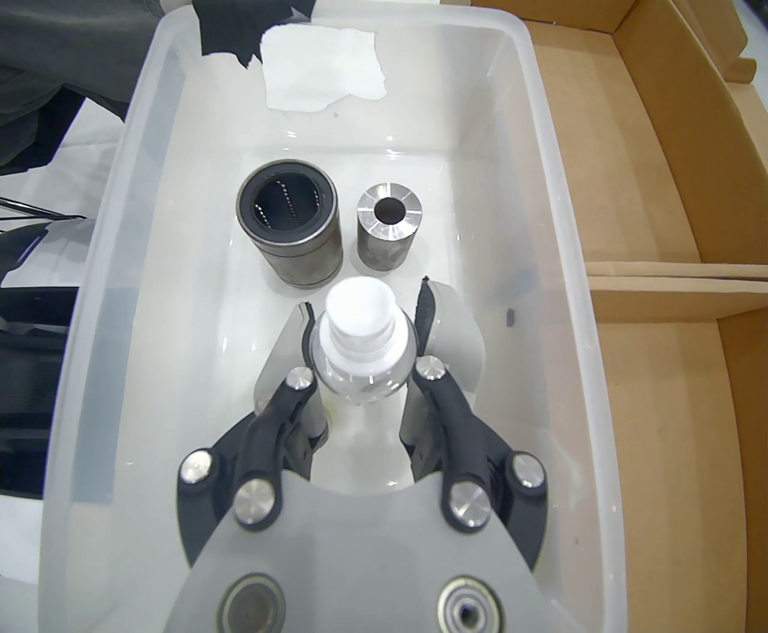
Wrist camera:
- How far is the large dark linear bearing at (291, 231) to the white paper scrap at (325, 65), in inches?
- Approximately 4.5 in.
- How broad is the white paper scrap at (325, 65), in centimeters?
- Something like 4.6 cm.
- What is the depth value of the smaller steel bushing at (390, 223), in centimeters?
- Around 17.9 cm.
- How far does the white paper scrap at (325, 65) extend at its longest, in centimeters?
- around 7.1 cm
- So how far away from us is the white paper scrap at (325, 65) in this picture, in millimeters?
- About 169 mm from the camera.
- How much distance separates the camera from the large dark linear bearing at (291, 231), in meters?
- About 0.141 m from the camera.
